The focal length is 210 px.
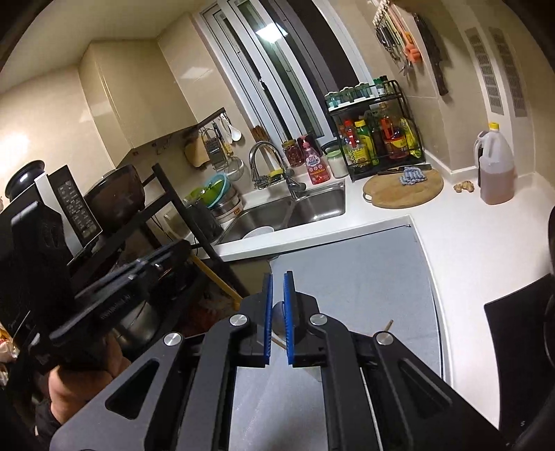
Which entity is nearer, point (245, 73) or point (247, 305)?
point (247, 305)

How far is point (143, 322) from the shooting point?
2.083 ft

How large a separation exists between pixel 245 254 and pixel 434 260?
717 millimetres

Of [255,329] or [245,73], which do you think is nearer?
[255,329]

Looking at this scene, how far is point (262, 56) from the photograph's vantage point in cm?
97.7

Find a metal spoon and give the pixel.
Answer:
(278,317)

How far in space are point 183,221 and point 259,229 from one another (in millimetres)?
477

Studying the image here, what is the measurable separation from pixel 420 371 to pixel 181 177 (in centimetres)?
149.2

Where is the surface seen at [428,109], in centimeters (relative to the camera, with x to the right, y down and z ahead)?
(56.9, -44.1, 55.5)

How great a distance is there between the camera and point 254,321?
8.2cm

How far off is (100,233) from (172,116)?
2.850 feet

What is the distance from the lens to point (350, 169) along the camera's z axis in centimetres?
101.5

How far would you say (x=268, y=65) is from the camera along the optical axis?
1008 mm

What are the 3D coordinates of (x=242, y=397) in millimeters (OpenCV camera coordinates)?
(-83, 410, 386)

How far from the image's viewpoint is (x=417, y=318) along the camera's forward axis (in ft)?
1.20

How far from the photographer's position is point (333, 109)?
869 millimetres

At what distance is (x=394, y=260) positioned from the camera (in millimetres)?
535

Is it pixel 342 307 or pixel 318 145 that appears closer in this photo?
pixel 342 307
